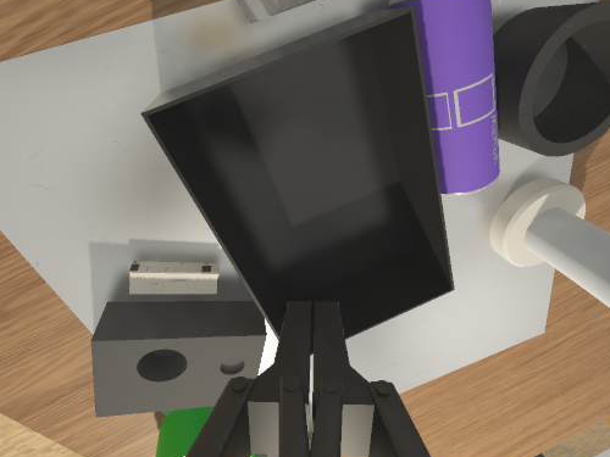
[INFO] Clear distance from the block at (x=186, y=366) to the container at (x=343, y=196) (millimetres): 11 mm
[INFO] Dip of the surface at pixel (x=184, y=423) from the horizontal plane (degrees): 90°
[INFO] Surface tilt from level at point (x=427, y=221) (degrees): 90°
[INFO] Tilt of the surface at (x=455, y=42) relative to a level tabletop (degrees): 18°
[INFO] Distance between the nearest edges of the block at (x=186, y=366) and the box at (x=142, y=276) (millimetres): 18 mm
